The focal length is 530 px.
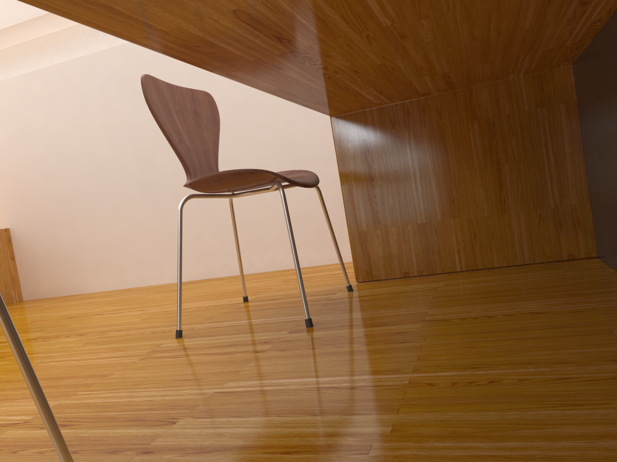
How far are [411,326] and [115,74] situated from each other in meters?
2.18

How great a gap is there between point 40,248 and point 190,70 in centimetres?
131

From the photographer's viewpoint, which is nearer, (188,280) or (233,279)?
(233,279)

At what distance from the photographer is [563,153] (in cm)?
155

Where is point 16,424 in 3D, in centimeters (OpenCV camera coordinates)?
(-49, 33, 90)

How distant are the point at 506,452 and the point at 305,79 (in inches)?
33.9

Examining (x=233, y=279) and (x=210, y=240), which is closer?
(x=233, y=279)

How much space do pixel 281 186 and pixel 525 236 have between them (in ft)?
2.56

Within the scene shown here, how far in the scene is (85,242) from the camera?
9.27ft

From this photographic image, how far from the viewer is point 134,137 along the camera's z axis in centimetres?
267

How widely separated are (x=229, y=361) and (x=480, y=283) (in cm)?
74

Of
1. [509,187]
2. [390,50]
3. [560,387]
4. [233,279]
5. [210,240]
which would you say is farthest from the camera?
[210,240]

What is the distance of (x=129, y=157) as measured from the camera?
8.82 feet

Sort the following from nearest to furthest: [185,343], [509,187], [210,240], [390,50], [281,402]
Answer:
1. [281,402]
2. [390,50]
3. [185,343]
4. [509,187]
5. [210,240]

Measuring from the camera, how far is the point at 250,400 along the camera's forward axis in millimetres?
837

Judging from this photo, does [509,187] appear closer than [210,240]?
Yes

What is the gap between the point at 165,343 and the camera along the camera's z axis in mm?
1339

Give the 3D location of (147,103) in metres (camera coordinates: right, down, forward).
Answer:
(-0.41, -0.32, 1.36)

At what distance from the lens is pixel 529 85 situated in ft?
5.11

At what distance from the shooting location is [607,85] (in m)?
1.15

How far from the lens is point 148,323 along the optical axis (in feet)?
5.44

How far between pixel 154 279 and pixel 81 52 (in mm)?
1357

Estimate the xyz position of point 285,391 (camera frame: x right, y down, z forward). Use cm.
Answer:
(-4, 26, 85)
